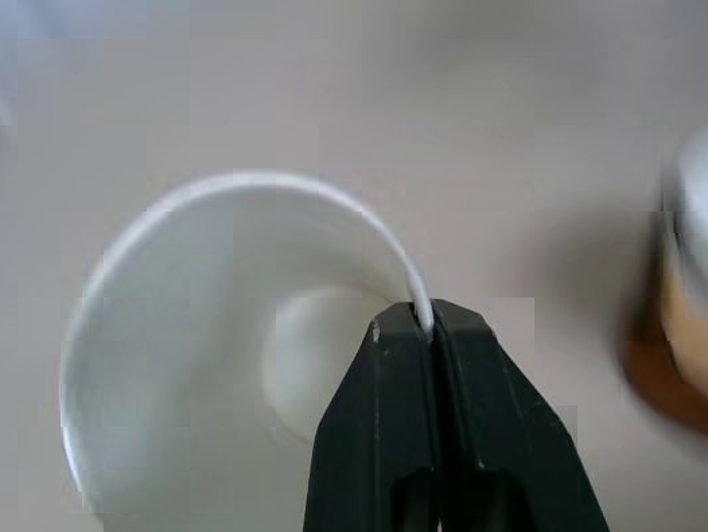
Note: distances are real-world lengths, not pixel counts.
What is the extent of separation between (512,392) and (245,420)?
0.289ft

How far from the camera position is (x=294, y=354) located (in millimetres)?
148

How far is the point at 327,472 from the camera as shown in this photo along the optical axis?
6.0 cm

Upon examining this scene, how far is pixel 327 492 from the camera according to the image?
0.058 meters

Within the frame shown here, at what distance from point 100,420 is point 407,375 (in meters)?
0.064

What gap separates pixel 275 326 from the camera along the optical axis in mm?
148

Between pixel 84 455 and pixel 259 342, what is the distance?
5.9cm

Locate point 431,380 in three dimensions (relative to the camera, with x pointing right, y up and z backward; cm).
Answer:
(1.0, -1.6, -7.1)

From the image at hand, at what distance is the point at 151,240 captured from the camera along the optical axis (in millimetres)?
98

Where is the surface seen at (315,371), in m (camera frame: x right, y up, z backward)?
(-0.010, -0.029, -0.145)

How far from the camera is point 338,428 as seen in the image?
6.4 cm

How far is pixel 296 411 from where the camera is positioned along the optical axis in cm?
14.4

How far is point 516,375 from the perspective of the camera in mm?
70

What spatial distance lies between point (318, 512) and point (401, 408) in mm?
15

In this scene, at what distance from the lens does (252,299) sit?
0.457 feet

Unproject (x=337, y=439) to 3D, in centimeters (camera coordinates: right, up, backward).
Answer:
(-0.2, -2.1, -6.3)
